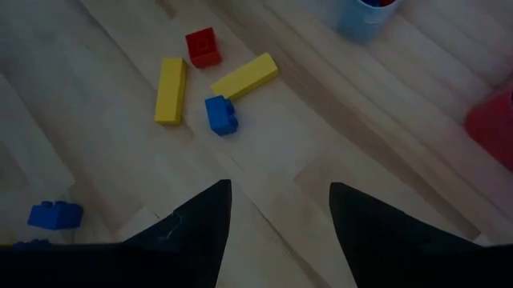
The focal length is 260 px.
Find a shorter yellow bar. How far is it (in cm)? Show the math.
Pixel: (173, 69)
Endpoints: (167, 123), (175, 59)
Apparent span = sqrt((175 - 167)^2 + (123 - 59)^2) = 64 px
Real span ≈ 7.4 cm
Depth = focal length * real span / apparent span = 260 * 7.4 / 64 = 30.1 cm
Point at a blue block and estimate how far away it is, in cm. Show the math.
Pixel: (58, 216)
Endpoints: (52, 230), (58, 201)
Apparent span = sqrt((58 - 52)^2 + (230 - 201)^2) = 30 px
Real span ≈ 3.0 cm
Depth = focal length * real span / apparent span = 260 * 3.0 / 30 = 26.0 cm
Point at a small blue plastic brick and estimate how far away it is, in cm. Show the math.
Pixel: (223, 121)
Endpoints: (216, 96), (226, 134)
Apparent span = sqrt((226 - 216)^2 + (134 - 96)^2) = 39 px
Real span ≈ 3.9 cm
Depth = focal length * real span / apparent span = 260 * 3.9 / 39 = 26.0 cm
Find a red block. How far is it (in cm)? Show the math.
Pixel: (202, 45)
Endpoints: (189, 52), (217, 44)
Apparent span = sqrt((217 - 189)^2 + (52 - 44)^2) = 29 px
Real span ≈ 3.2 cm
Depth = focal length * real span / apparent span = 260 * 3.2 / 29 = 28.7 cm
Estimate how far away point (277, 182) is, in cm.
26.6
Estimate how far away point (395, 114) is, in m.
0.263
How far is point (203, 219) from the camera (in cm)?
7.0
